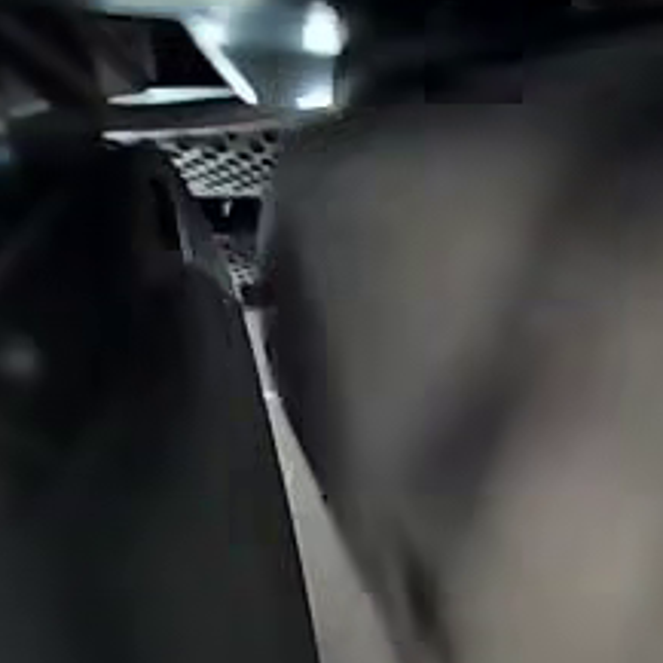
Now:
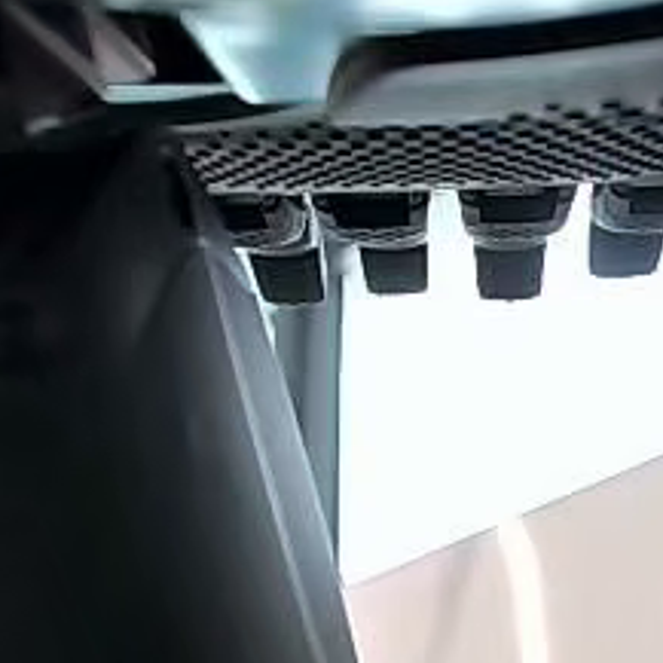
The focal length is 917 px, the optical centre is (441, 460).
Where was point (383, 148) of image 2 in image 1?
on the gripper
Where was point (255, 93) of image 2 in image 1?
on the gripper
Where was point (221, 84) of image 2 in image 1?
on the gripper
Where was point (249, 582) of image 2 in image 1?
on the gripper
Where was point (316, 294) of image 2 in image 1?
moved
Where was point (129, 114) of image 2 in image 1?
on the gripper
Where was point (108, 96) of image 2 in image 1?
on the gripper
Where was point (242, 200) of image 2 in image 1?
on the gripper
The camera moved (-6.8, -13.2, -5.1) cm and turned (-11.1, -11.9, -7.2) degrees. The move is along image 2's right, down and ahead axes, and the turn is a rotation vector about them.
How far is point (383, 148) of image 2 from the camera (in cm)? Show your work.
Match in image 1: it moves with the camera, so can't triangulate
Depth: about 7.9 cm
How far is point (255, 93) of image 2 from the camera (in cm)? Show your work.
Match in image 1: it moves with the camera, so can't triangulate
Depth: about 6.1 cm
